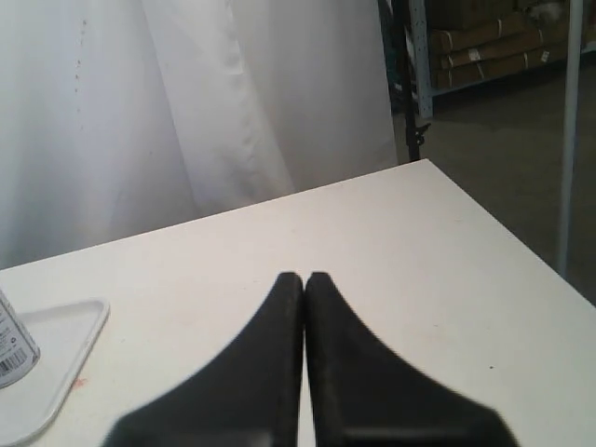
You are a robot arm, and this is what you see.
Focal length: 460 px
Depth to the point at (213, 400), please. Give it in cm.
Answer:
roughly 6.5 centimetres
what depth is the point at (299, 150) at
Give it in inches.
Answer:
roughly 37.1 inches
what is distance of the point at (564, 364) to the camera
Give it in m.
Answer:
roughly 0.361 metres
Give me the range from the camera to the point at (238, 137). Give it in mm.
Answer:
roughly 861 millimetres
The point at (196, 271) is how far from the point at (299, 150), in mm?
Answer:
roughly 429 millimetres
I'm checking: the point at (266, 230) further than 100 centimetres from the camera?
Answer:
no
